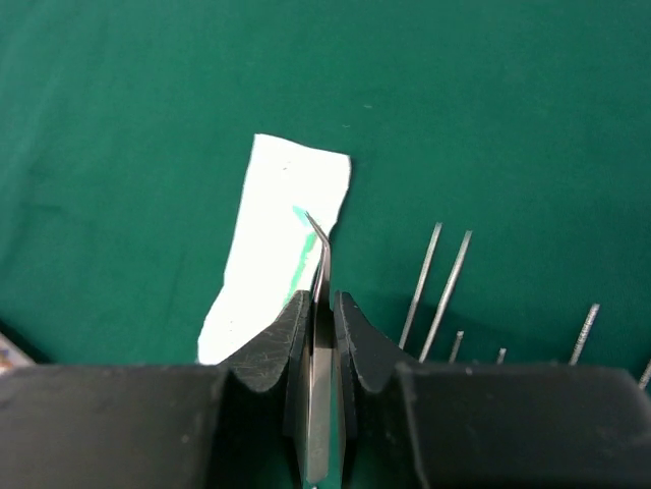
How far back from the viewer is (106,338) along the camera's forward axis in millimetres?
265

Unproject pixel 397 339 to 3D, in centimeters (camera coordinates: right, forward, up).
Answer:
(3.1, 17.0, -4.1)

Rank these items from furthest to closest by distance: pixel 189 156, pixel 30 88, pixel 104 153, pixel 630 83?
pixel 30 88 → pixel 104 153 → pixel 189 156 → pixel 630 83

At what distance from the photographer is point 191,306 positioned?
22.8cm

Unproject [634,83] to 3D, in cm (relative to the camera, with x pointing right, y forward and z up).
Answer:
(10.7, 13.6, 5.5)

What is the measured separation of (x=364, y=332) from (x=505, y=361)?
8.0 centimetres

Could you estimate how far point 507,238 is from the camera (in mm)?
152

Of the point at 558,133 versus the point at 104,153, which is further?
the point at 104,153

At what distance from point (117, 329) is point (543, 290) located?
246mm

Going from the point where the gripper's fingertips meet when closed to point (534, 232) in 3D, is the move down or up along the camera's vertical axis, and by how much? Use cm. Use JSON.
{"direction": "up", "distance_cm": 2.3}

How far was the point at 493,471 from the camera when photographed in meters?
0.028

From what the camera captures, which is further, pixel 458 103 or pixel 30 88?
pixel 30 88

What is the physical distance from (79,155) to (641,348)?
340mm

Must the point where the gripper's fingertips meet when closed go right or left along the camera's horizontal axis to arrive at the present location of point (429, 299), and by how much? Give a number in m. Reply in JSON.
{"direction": "right", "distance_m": 0.047}

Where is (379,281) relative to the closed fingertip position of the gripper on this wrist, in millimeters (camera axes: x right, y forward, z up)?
(28, 26, 2)

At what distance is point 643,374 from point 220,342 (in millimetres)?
182

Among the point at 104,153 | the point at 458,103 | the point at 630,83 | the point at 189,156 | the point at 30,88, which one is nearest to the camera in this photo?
the point at 630,83

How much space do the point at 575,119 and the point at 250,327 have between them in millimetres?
167

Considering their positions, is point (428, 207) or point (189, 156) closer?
point (428, 207)

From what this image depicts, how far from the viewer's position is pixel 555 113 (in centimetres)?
14.7

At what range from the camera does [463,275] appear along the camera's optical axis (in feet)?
0.521

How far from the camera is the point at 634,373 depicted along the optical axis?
0.428 ft

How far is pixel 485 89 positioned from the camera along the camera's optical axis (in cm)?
15.9

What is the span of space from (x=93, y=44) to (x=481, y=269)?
309 millimetres

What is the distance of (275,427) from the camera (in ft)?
0.168

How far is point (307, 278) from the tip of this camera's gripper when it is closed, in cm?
4.2

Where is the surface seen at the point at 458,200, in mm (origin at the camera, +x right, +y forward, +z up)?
(54, 161, 17)
